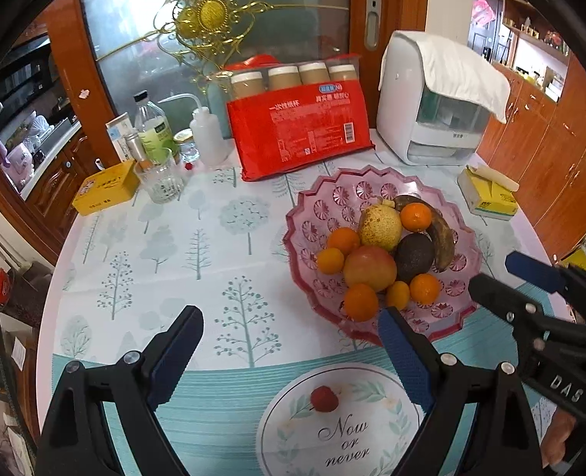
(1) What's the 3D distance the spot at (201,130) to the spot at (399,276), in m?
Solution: 0.438 metres
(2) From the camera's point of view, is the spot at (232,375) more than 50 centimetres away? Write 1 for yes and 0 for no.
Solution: 0
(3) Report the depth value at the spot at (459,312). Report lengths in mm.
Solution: 217 millimetres
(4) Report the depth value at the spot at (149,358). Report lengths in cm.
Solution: 6.5 centimetres
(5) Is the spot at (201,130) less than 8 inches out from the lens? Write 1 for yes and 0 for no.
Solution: 0
